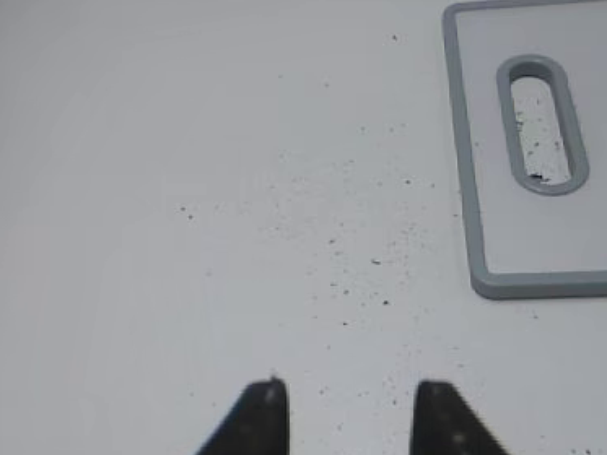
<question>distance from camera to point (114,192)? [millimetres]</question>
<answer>466 mm</answer>
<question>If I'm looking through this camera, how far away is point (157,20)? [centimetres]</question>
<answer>56.7 cm</answer>
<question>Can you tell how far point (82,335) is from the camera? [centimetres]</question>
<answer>40.5 cm</answer>
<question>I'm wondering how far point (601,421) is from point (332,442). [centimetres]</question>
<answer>11.7 cm</answer>
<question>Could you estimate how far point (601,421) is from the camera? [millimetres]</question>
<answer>343 mm</answer>
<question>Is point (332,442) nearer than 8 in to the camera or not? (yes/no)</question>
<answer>no</answer>
